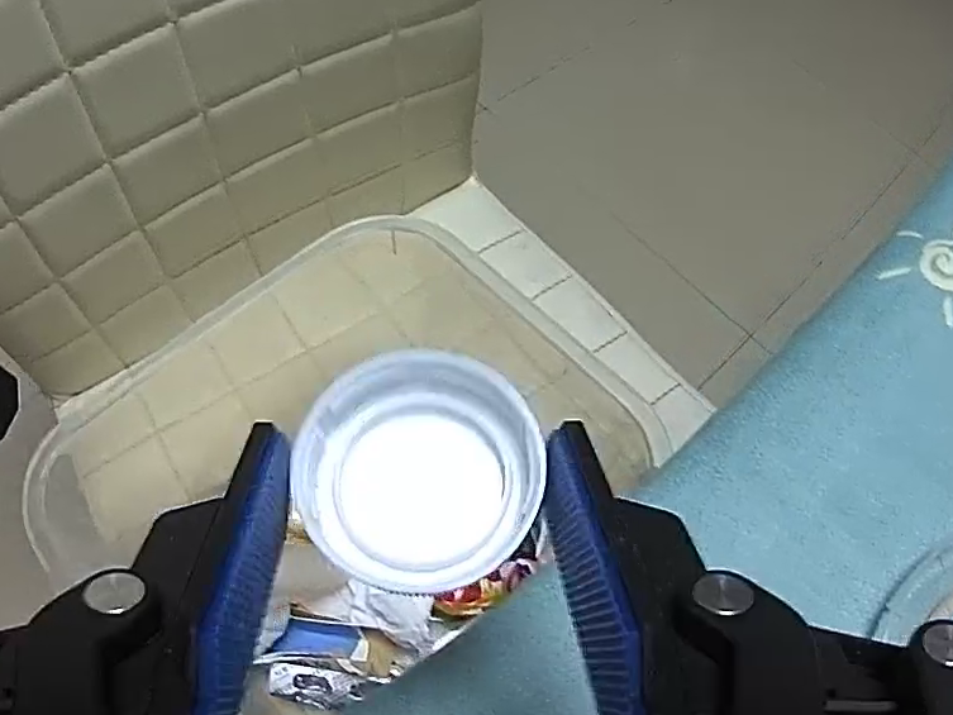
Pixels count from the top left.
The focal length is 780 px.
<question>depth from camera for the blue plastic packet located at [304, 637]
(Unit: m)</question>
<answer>0.418 m</answer>
